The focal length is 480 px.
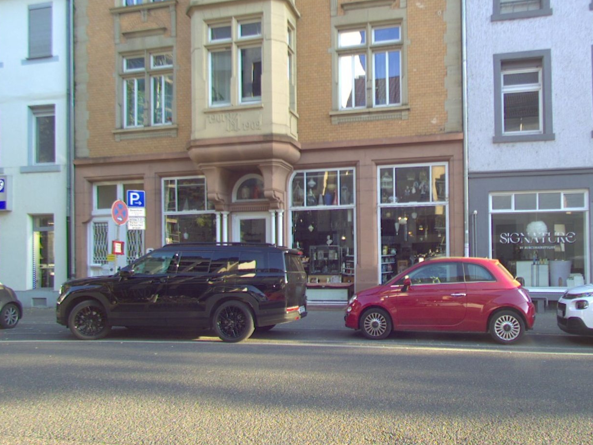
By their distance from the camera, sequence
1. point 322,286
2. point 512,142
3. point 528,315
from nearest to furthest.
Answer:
point 528,315
point 512,142
point 322,286

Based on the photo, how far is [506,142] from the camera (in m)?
12.0

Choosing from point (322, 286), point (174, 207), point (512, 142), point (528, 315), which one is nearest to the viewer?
point (528, 315)

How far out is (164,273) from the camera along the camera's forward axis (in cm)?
1067

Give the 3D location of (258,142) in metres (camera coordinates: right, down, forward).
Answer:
(-0.94, -1.99, 12.65)

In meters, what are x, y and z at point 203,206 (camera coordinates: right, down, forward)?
(-3.32, -0.55, 17.99)

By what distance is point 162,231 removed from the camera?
15.0 metres

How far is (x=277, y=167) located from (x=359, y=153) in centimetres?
225

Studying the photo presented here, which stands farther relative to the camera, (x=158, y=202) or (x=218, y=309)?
(x=158, y=202)

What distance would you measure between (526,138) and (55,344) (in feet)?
36.8

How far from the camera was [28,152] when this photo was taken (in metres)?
16.7

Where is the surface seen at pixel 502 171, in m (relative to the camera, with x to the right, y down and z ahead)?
(5.23, -1.26, 11.89)

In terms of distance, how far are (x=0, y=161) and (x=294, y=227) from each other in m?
10.2

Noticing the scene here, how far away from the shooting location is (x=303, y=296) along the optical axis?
30.7ft

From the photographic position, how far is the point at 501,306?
789cm

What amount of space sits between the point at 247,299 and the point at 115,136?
9.25 meters

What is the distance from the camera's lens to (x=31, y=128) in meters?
16.8

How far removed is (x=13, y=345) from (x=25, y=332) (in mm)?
2365

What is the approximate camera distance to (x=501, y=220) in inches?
662

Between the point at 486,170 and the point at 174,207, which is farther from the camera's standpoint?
the point at 174,207

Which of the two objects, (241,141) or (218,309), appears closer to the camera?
(218,309)

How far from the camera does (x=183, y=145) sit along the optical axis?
14762mm

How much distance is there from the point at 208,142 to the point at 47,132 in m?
6.86
